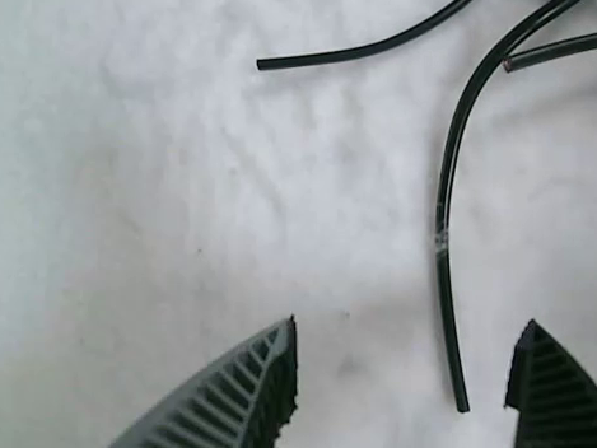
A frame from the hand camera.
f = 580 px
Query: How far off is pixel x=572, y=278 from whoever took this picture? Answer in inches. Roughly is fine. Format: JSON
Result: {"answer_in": 5}
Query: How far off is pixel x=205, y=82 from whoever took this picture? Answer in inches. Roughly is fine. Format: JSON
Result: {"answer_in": 6}
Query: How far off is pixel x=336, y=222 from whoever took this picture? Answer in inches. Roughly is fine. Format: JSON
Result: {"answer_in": 6}
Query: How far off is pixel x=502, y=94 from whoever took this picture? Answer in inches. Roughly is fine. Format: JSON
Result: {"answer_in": 6}
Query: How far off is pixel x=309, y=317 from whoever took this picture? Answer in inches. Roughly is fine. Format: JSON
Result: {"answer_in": 6}
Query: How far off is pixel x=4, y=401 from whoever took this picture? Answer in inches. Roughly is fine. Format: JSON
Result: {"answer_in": 7}
